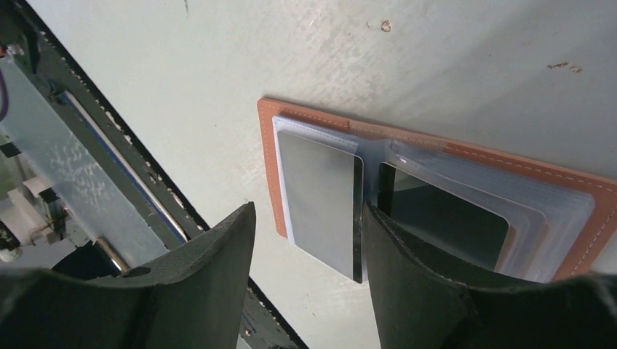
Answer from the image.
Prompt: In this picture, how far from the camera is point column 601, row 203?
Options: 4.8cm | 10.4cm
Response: 10.4cm

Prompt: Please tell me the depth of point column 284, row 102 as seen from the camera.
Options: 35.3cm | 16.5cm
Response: 16.5cm

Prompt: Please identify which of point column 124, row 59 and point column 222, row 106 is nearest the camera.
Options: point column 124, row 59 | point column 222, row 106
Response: point column 222, row 106

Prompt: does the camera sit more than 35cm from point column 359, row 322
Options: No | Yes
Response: No

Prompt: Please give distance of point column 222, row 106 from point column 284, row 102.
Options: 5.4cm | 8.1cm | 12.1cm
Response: 5.4cm

